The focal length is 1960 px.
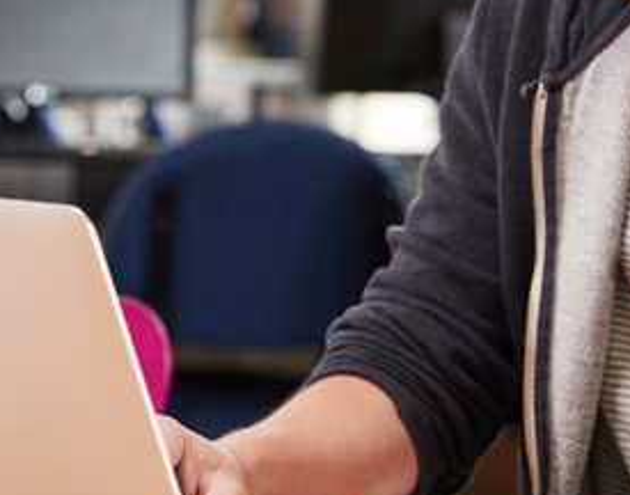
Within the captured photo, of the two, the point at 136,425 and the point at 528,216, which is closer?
the point at 136,425

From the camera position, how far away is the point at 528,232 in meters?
1.53

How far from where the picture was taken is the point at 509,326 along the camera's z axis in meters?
1.55

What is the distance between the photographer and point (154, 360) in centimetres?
159

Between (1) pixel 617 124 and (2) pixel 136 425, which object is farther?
(1) pixel 617 124

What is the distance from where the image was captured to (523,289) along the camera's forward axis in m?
1.53

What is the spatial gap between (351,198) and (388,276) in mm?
1553

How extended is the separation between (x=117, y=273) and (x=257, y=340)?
0.25m

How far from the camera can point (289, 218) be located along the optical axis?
309cm

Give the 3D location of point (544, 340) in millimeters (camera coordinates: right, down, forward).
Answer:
(174, 70, 1495)

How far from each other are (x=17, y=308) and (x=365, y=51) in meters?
3.21

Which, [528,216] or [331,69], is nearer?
[528,216]

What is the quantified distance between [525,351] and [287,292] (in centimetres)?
163

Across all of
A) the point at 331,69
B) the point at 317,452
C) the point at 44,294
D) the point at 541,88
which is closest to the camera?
the point at 44,294

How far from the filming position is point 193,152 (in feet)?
10.2

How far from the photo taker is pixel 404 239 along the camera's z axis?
1.57 metres

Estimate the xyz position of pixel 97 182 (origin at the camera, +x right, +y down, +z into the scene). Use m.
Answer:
(-0.42, -0.13, 3.80)

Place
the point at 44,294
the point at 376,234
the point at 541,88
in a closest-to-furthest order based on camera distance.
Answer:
1. the point at 44,294
2. the point at 541,88
3. the point at 376,234

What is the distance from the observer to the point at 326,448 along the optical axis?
4.25 feet

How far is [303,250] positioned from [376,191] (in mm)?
152

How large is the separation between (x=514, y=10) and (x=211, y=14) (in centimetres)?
366

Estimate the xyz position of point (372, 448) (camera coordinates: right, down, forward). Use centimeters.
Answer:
(4, 14, 134)

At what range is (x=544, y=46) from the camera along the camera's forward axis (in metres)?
1.54
